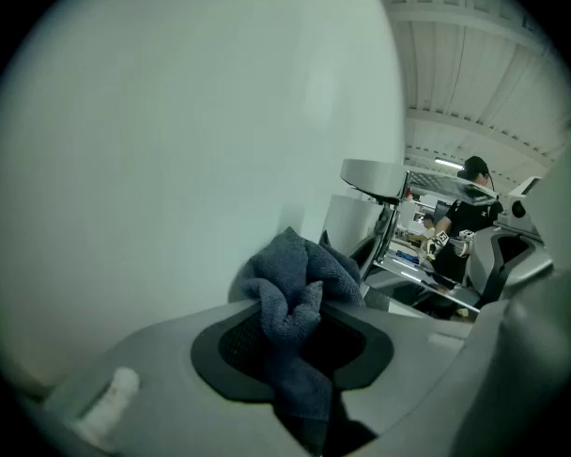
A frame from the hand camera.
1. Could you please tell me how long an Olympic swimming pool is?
An Olympic swimming pool is 50 metres long.
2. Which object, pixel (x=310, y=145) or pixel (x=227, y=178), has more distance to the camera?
pixel (x=310, y=145)
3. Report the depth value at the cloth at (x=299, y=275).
about 10.4 cm
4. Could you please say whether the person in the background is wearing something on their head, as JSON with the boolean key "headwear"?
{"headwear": true}
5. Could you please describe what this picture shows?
A fisheye view shows a bunched dark blue cloth at a grey and black gripper beside a large pale surface, with a person in dark clothes and other equipment in the background.
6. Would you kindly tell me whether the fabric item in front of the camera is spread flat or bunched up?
It is bunched up.
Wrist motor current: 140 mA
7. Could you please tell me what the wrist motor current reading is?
140 mA
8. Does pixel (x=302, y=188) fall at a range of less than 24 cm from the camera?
yep
